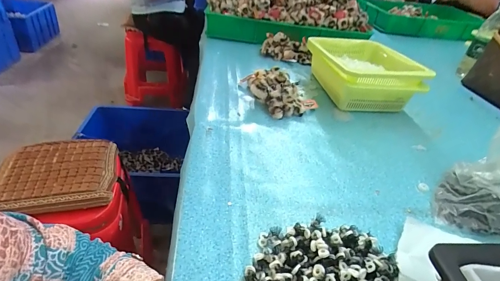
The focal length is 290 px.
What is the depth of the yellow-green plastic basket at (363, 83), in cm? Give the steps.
Edges: (311, 67), (435, 74)
Physical span ≈ 30.4 cm
Apparent span = sqrt((435 - 311)^2 + (74 - 67)^2) = 124 px
Distance = focal length * physical span / apparent span = 290 * 30.4 / 124 = 71.1 cm
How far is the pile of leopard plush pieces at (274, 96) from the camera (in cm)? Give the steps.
Edges: (257, 70), (300, 116)
Physical span ≈ 14.4 cm
Apparent span = sqrt((300 - 257)^2 + (116 - 70)^2) = 63 px
Distance = focal length * physical span / apparent span = 290 * 14.4 / 63 = 66.3 cm
